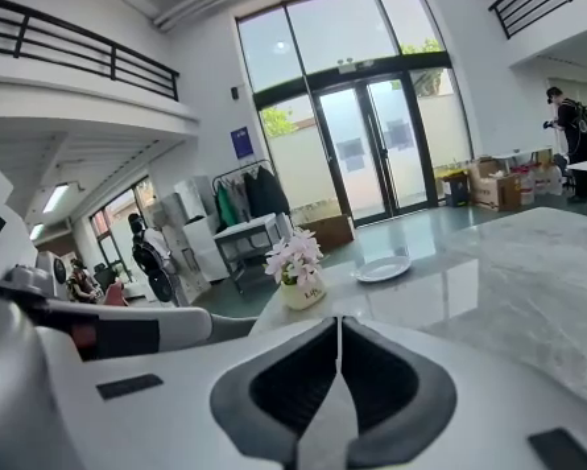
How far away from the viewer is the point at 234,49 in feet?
8.338

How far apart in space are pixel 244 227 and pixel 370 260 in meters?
1.814

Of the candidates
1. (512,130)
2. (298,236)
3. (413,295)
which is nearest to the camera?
(413,295)

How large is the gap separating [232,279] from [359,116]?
299.0 centimetres

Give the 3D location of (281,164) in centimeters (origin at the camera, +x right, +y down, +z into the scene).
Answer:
(-22.3, -115.8, 323.2)

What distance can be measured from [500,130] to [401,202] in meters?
2.203

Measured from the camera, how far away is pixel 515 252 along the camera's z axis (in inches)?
12.99

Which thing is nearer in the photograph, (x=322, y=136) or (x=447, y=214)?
(x=447, y=214)

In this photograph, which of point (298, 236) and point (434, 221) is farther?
point (434, 221)

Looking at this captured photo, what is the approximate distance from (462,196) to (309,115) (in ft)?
9.253

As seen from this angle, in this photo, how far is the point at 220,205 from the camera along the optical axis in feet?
9.694

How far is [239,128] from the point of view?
9.448ft

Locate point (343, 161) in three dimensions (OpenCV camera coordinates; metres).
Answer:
(0.775, -1.183, 3.006)

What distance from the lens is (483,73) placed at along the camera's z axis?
1703 mm

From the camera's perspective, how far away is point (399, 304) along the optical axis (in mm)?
403

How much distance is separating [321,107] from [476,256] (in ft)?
10.552

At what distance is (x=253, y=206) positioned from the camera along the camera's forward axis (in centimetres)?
290.6

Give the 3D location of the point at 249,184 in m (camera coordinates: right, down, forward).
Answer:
(-0.640, -0.720, 2.874)

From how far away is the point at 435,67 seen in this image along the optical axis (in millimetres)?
2156

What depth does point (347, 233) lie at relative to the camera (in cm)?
280.2

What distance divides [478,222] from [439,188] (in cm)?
112.3

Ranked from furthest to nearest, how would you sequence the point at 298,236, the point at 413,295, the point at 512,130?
1. the point at 512,130
2. the point at 298,236
3. the point at 413,295

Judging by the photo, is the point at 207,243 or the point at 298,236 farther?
the point at 207,243
